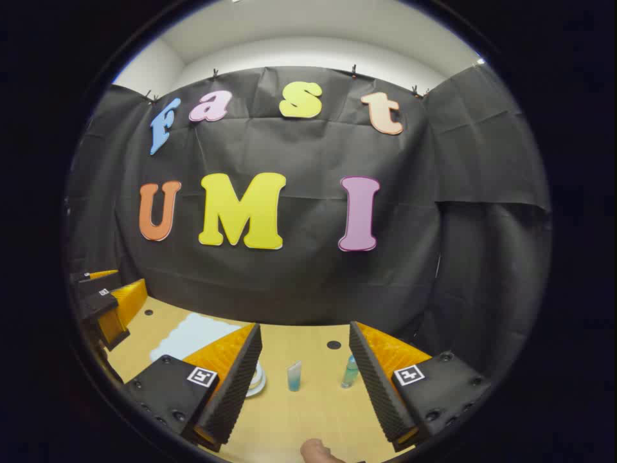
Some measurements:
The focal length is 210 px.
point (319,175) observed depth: 27 in
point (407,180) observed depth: 29 in
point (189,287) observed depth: 26 in
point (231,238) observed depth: 26 in
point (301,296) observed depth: 27 in
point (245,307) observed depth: 27 in
